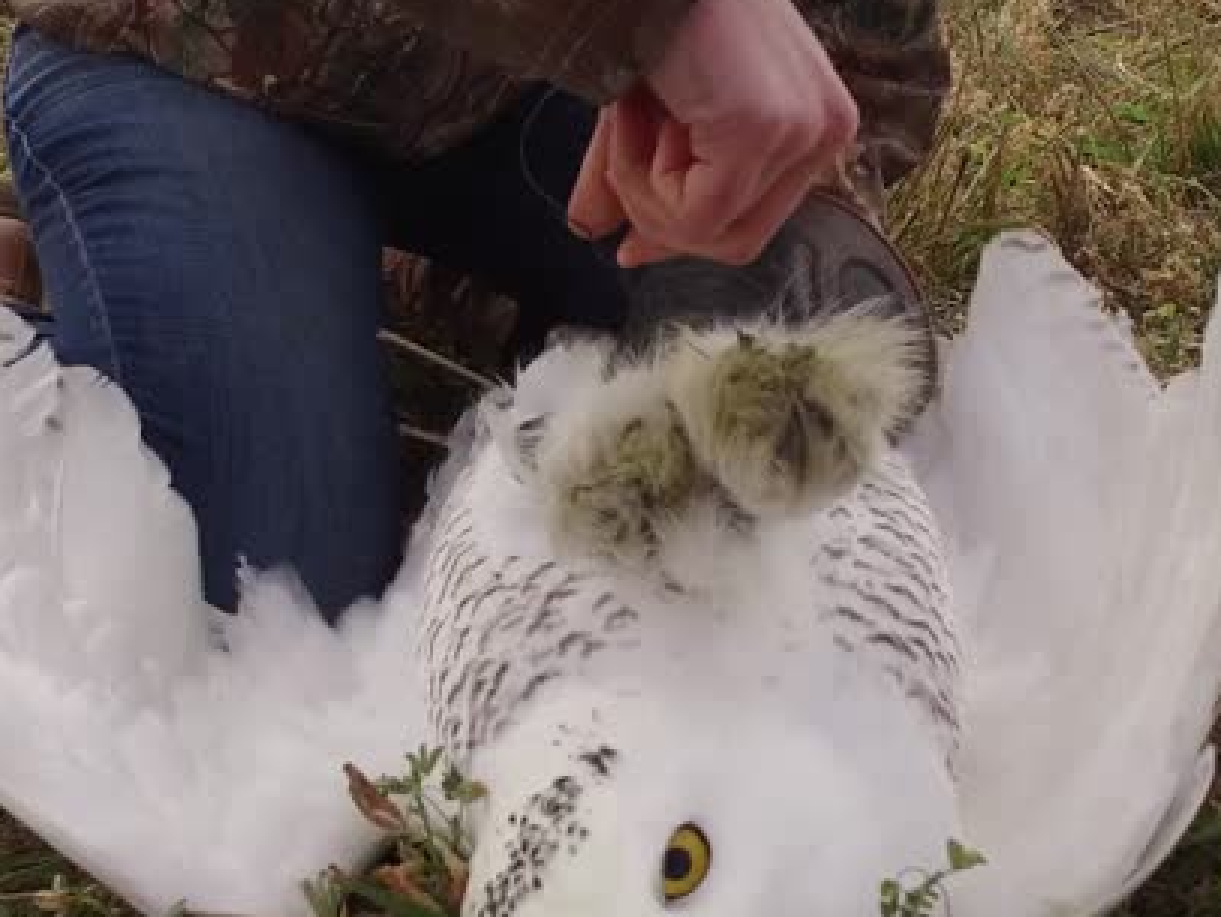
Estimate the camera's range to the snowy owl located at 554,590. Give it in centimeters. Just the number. 69.2
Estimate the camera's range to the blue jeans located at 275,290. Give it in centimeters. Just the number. 91.1
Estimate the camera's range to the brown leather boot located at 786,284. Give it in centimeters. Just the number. 90.8
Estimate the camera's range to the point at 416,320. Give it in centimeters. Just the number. 115.3
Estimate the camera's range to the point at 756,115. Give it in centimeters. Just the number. 64.1
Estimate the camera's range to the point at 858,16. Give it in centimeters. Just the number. 104.2
